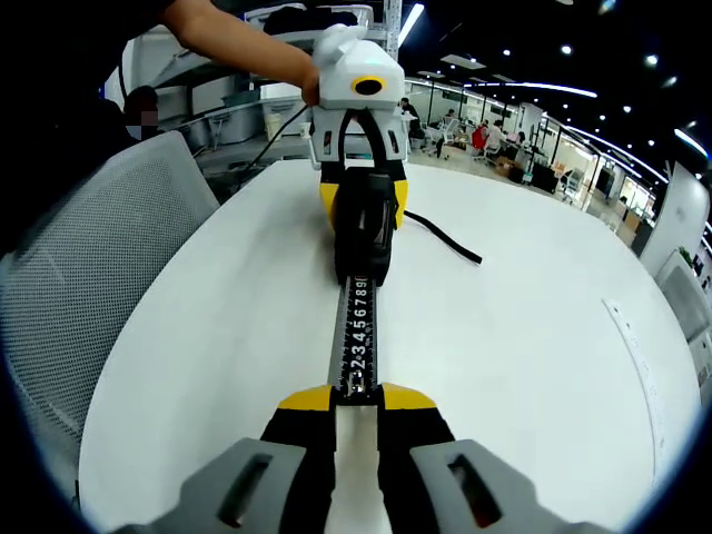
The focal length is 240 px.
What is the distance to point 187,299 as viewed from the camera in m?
0.171

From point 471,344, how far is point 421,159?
394.8 cm

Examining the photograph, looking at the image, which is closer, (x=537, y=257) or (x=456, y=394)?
(x=456, y=394)

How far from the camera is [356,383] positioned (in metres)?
0.122

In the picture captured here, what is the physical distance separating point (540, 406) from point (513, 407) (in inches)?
1.05

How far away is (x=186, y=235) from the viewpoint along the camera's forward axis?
26.1 centimetres

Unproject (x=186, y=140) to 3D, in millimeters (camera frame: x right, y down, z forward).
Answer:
(-1068, -826, 981)

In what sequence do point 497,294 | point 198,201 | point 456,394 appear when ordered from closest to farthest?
point 456,394, point 497,294, point 198,201

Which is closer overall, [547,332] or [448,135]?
[547,332]

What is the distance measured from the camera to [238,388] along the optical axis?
4.83 inches

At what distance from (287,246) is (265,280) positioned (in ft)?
0.177

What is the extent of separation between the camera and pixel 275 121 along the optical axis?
96.3 centimetres

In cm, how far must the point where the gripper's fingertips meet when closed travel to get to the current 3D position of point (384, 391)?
3.1

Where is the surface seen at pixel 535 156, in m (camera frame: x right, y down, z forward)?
(3.439, -2.316, 3.219)

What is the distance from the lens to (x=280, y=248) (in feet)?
0.767

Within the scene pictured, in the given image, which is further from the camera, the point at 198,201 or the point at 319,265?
the point at 198,201

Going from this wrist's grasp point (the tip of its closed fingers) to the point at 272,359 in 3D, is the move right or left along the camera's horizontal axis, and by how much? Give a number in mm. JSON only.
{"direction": "left", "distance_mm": 62}

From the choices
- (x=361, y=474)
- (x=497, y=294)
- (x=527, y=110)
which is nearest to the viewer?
(x=361, y=474)

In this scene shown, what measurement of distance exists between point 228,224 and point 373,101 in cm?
22.7

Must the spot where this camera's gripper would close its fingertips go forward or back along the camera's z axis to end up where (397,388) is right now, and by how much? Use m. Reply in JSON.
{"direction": "back", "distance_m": 0.028}

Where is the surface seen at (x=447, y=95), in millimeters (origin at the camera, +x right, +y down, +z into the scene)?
(2227, -4545, 4382)

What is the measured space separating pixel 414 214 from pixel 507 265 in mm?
131

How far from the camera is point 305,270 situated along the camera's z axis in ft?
0.687

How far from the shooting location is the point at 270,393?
124mm

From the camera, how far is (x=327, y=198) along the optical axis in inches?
8.20

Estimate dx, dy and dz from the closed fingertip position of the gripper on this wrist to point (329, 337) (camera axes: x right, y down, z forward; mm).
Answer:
(-25, -18, 34)

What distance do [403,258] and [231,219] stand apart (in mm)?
228
